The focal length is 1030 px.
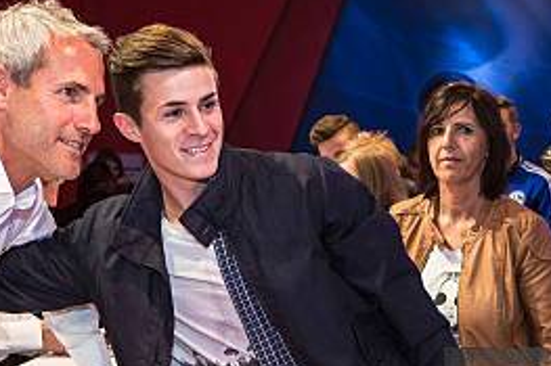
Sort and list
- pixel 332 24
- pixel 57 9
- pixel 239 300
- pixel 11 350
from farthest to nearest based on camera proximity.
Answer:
pixel 332 24 > pixel 11 350 > pixel 57 9 > pixel 239 300

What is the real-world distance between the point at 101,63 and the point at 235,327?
619 millimetres

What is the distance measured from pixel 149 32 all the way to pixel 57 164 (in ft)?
1.01

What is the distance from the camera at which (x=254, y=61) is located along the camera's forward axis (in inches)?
330

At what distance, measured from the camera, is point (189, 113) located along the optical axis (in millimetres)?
1892

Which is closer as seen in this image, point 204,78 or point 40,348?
point 204,78

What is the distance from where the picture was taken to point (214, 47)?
8.49 m

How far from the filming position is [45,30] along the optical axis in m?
2.01

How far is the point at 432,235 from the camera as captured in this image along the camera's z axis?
288 cm

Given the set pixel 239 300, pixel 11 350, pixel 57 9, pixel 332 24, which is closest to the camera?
pixel 239 300

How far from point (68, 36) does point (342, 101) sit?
646 centimetres

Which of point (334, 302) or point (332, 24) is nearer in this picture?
point (334, 302)

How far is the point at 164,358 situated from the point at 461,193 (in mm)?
1336

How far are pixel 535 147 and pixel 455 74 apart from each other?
87 cm

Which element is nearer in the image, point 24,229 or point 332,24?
point 24,229

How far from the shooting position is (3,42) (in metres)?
1.99

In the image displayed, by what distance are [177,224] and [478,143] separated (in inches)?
48.2

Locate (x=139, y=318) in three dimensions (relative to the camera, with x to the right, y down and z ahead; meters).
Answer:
(-0.24, 0.24, 1.79)

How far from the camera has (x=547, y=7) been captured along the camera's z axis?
8.28 metres

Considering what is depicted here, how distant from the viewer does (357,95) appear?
8.41 meters

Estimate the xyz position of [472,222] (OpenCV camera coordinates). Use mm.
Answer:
(549, 111, 2831)

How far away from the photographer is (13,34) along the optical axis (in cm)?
199

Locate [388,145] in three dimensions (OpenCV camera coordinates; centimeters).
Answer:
(42, -14, 384)
